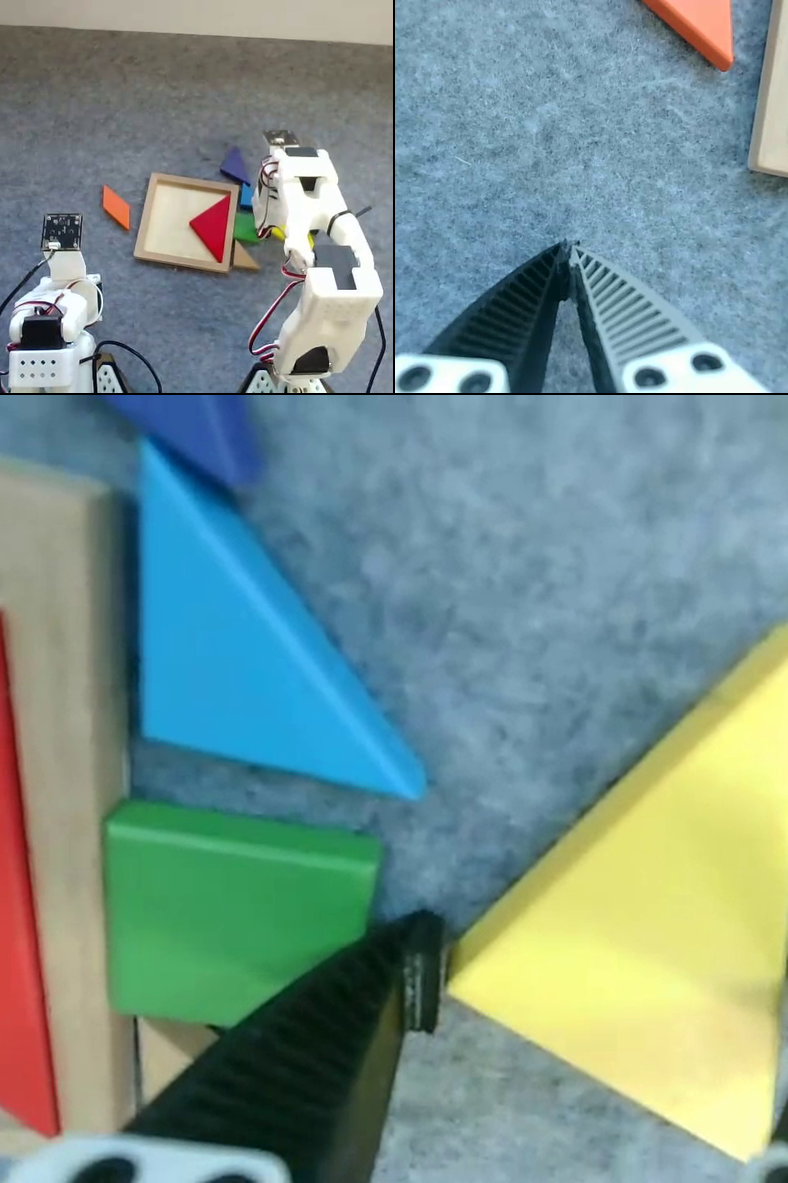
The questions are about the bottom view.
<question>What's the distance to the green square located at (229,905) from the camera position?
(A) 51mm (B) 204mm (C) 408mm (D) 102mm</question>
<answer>(D)</answer>
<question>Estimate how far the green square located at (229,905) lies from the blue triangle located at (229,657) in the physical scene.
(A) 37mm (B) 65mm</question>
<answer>(A)</answer>
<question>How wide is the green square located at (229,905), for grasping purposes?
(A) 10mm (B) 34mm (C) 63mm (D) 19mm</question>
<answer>(B)</answer>
